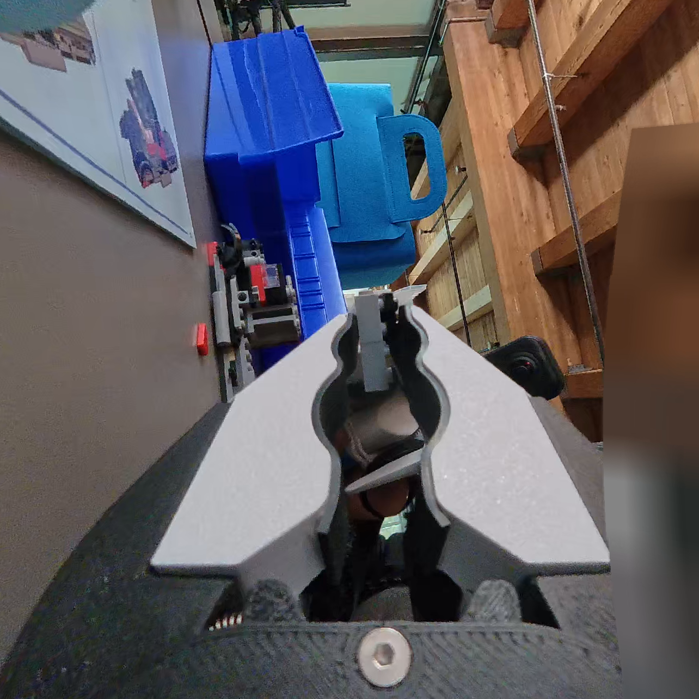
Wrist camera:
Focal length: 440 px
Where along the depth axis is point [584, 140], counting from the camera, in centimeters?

~362.3 centimeters

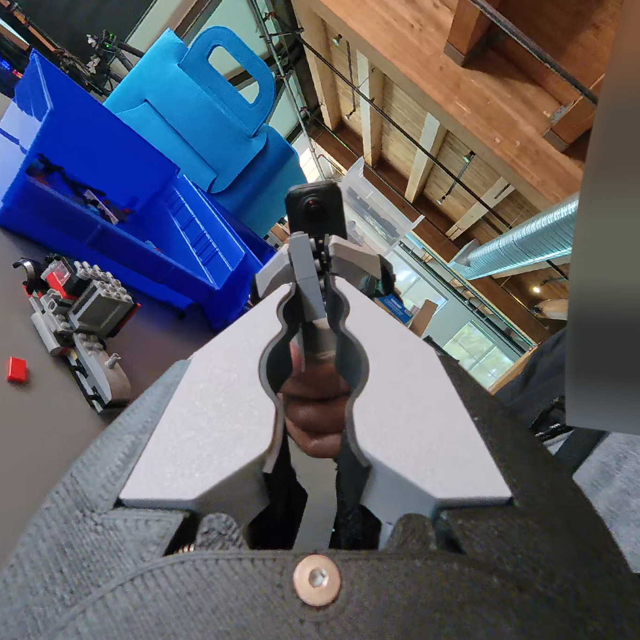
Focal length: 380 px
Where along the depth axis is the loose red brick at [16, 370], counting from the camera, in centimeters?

~20.1 centimeters

